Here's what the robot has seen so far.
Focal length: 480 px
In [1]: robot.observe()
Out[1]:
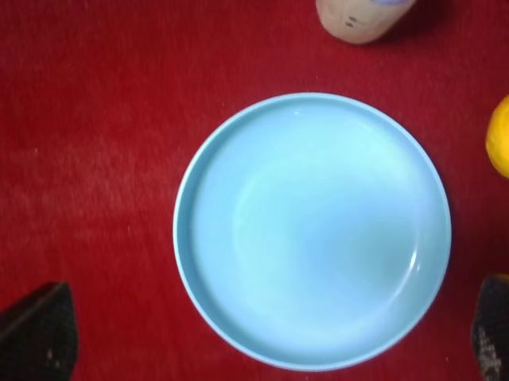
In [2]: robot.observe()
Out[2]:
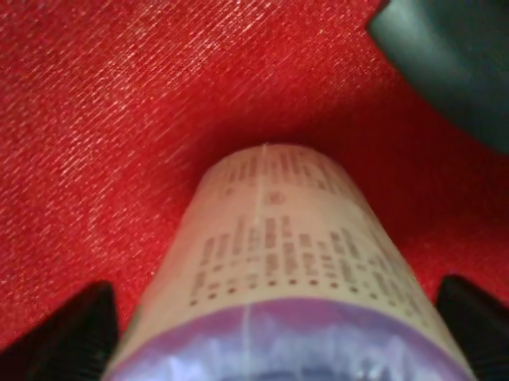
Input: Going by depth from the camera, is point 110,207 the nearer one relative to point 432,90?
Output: nope
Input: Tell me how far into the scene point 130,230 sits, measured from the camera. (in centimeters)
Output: around 18 centimetres
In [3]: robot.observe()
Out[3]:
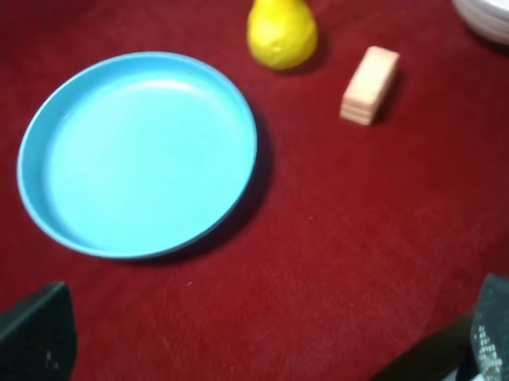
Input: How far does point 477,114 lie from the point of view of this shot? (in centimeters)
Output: around 45 centimetres
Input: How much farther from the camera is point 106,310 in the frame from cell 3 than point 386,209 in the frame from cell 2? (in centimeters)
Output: 23 centimetres
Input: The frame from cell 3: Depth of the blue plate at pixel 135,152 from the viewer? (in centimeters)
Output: around 46 centimetres
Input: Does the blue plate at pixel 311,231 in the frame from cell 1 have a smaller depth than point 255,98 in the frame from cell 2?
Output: nope
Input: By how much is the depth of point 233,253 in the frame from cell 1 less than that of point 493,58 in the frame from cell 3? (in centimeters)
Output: 8 centimetres
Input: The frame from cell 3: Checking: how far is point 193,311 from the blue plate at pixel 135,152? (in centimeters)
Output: around 16 centimetres
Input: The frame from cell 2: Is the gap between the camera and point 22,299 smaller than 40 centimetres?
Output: yep
